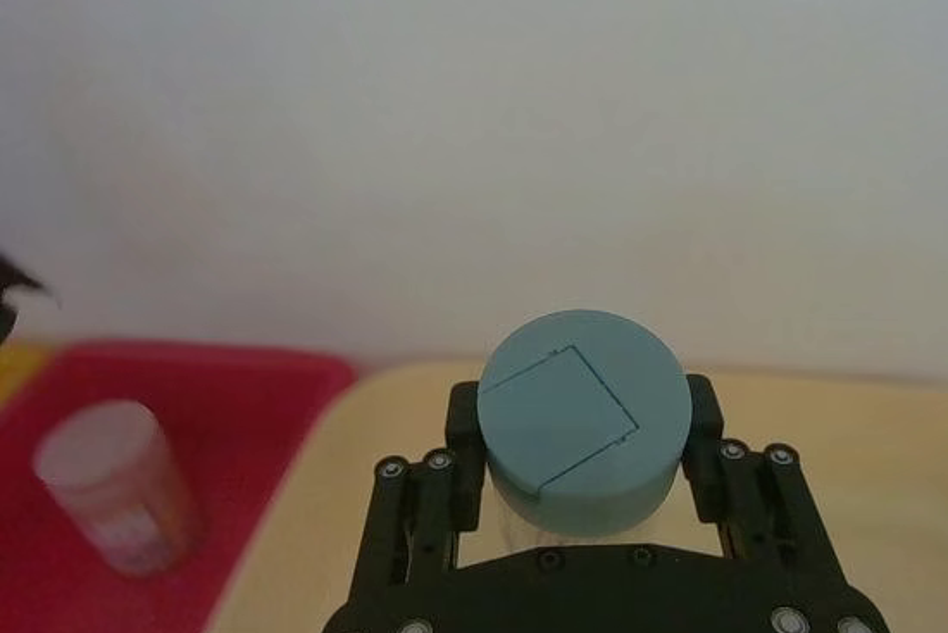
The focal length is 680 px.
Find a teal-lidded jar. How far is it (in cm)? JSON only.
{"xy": [578, 419], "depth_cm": 15.7}
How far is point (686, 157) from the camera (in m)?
0.29
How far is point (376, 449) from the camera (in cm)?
36.6
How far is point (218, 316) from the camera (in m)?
0.39
